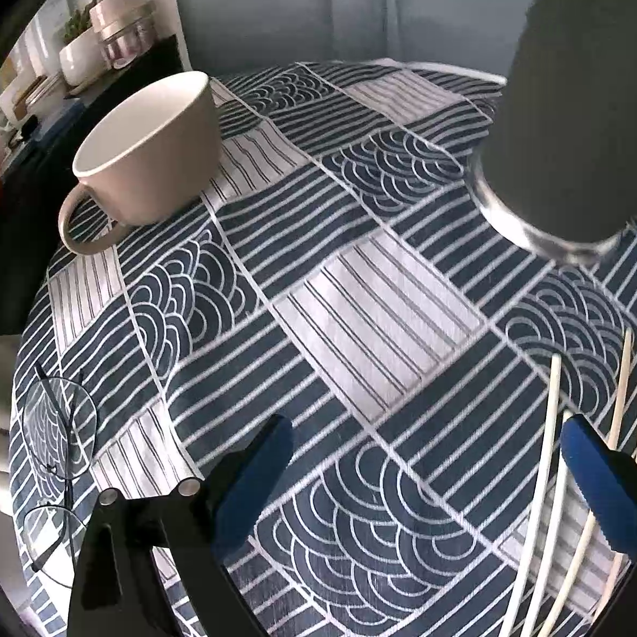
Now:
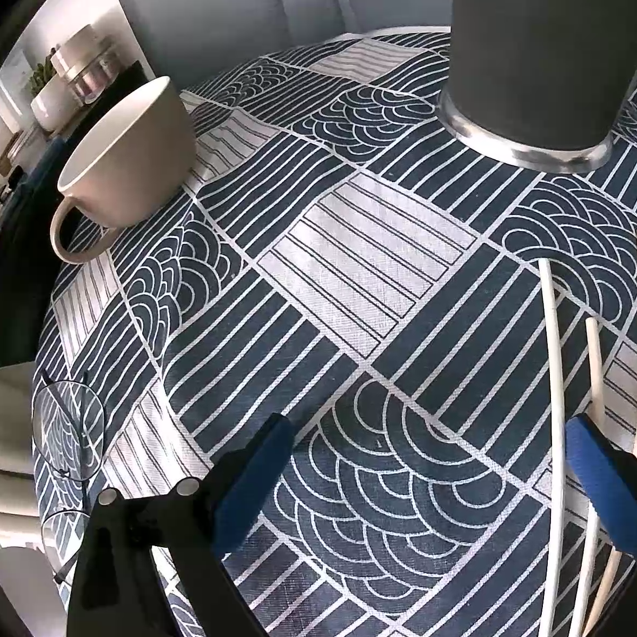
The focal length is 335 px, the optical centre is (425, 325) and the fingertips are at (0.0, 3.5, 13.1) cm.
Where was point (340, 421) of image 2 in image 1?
[341, 475]
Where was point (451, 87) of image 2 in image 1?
[484, 154]
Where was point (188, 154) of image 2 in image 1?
[211, 162]
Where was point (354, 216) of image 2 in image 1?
[373, 278]
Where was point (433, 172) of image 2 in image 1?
[454, 246]
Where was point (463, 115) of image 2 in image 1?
[487, 182]
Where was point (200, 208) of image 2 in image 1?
[218, 229]
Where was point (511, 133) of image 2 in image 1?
[530, 217]
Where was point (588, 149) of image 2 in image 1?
[598, 242]
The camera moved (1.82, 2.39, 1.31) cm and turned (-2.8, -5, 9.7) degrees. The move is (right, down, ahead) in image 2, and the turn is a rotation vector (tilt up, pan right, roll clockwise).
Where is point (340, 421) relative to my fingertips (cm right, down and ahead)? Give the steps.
Same point in image 1: (341, 475)
Lens distortion: significant, but it mostly cancels in the depth
Without the rotation = (341, 475) rotated by (2.8, 5, -9.7) degrees = (397, 463)
Parallax in x = 397 - 340 = 57 px
Pixels from centre = 397 - 425 = -28 px
Depth = (focal length × move right - pixels from centre × move ahead) / parallax = (335 × 1.82 - (-28) × 1.31) / 57 = (609.7 - (-36.68)) / 57 = 646.38 / 57 = 11.3 cm
Right of the camera ≈ -3.0 cm
Down from the camera ≈ 3.4 cm
Offset = (right, down, depth) - fingertips = (-3.0, 3.4, 11.3) - (0.0, 3.5, 13.1) = (-3.0, -0.1, -1.8) cm
Would the fingertips close on that exact spot? maybe
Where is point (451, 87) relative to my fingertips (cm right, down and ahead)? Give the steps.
Same point in image 1: (484, 154)
Lens distortion: too large to triangulate
Depth ≈ 16.2 cm
Right of the camera ≈ 1.6 cm
Down from the camera ≈ -14.1 cm
Offset = (right, down, depth) - fingertips = (1.6, -14.1, 16.2) - (0.0, 3.5, 13.1) = (1.6, -17.6, 3.1) cm
Would the fingertips close on that exact spot? no
